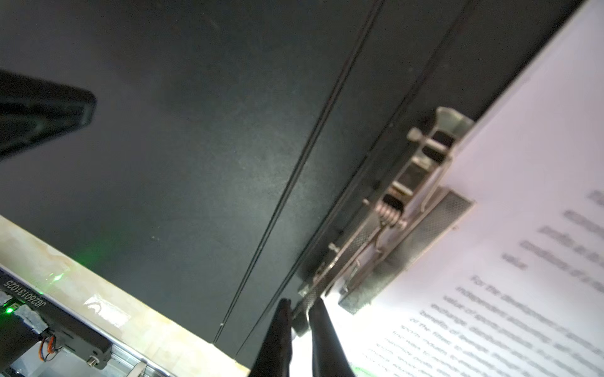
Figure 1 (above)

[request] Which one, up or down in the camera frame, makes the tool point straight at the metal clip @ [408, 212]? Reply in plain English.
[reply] Camera frame says up.
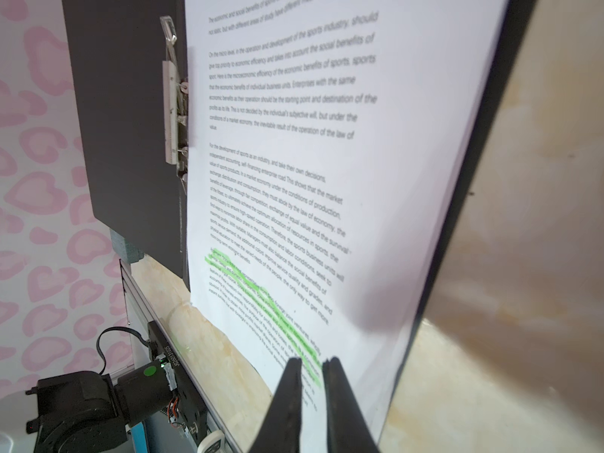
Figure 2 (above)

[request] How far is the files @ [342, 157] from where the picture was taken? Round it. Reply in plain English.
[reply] I'd estimate 11cm.
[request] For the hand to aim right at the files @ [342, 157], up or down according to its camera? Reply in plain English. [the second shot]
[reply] Looks like up.
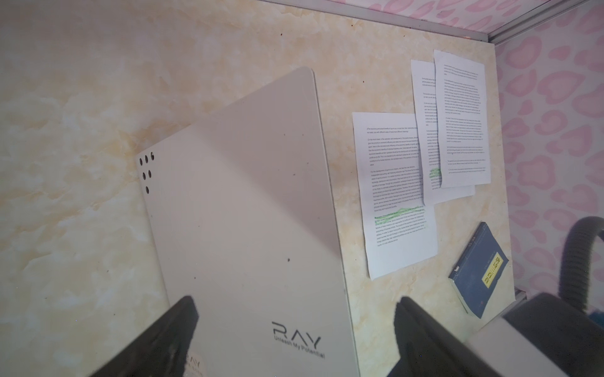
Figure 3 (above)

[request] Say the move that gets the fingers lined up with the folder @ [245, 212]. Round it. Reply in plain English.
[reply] 3cm left and 1cm up in the end effector's frame.
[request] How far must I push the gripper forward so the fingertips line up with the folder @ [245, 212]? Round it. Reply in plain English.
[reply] About 6cm.
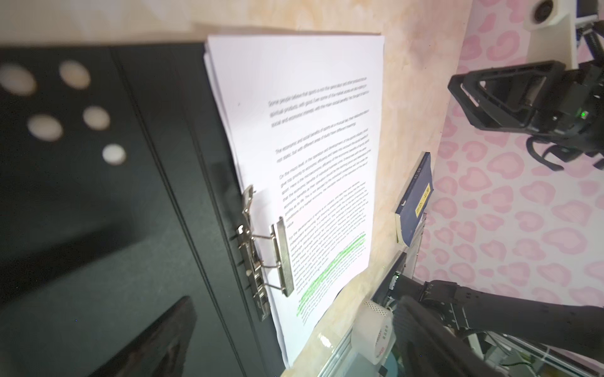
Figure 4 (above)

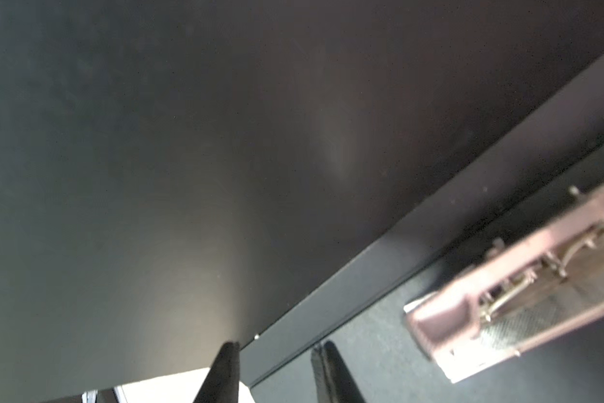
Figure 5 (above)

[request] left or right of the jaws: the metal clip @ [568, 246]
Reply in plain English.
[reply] Looks like right.
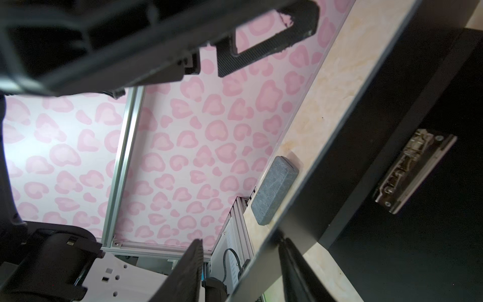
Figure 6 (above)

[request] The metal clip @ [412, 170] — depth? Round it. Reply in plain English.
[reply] The camera is 20cm from the metal clip @ [412, 170].
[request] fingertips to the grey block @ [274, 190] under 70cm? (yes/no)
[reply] Yes.
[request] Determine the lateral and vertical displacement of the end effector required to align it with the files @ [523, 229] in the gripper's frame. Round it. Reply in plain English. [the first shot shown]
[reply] 7cm right and 5cm up should do it.
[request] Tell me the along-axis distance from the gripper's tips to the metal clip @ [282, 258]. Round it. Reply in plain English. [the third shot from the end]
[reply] The metal clip @ [282, 258] is 7cm ahead.
